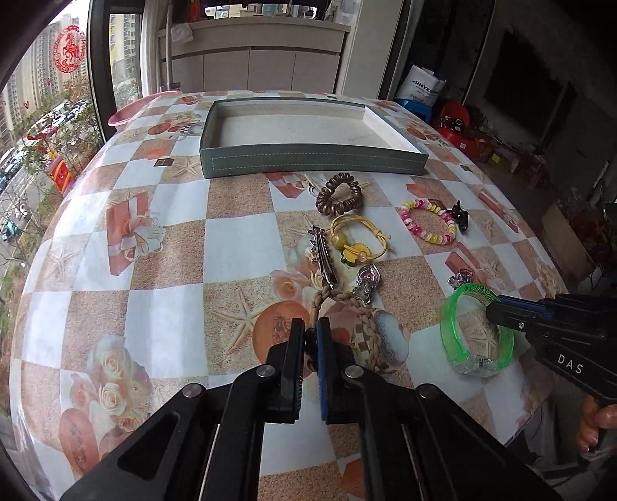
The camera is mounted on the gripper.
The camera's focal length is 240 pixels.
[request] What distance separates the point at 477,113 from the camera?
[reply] 1794 millimetres
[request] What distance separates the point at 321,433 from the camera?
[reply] 111 millimetres
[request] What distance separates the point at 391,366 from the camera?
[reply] 141 millimetres
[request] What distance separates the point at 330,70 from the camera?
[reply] 1179 millimetres
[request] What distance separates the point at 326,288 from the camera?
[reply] 166 millimetres
